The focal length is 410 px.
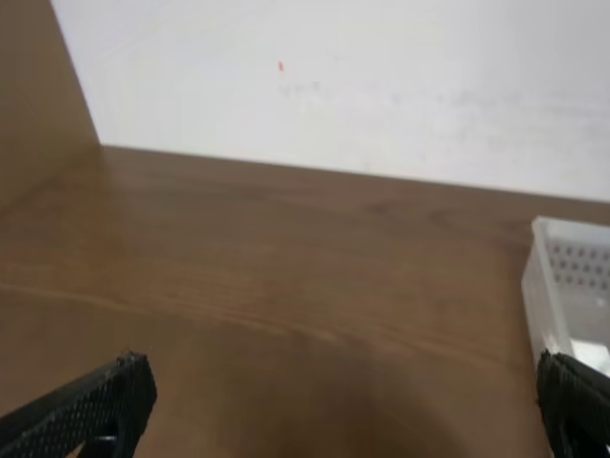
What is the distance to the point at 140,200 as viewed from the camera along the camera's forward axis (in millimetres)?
642

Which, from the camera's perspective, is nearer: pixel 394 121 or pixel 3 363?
pixel 3 363

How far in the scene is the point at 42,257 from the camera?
540mm

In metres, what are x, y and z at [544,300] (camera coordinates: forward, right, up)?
(0.381, 0.233, -0.070)

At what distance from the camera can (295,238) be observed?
0.563m

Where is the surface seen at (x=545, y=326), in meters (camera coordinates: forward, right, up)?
(0.371, 0.229, -0.093)

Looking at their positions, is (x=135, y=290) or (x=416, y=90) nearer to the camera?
(x=135, y=290)

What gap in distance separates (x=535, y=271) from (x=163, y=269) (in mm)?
430

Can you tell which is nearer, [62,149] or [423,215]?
[423,215]

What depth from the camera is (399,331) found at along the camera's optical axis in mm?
434

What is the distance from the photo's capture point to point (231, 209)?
617 mm

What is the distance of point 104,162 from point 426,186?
1.796ft

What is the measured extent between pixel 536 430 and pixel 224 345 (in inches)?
11.91

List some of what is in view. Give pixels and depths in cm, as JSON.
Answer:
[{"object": "white basket", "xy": [568, 275], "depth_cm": 45.7}, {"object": "white wall", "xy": [414, 76], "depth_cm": 58.3}]

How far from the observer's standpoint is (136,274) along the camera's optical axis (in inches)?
20.20

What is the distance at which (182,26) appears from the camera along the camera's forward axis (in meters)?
0.622

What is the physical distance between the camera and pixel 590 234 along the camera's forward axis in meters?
0.426

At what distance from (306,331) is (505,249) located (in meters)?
0.295
